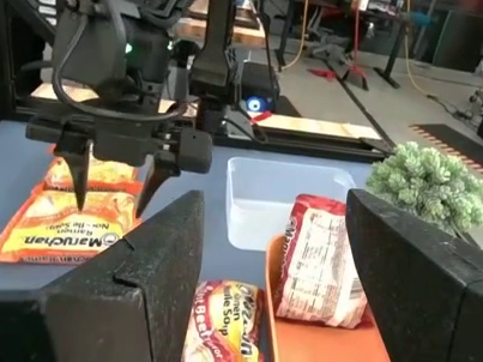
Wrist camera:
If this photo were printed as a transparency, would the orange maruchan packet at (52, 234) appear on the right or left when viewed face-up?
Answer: Left
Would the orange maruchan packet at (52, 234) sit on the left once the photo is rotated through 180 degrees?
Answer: No
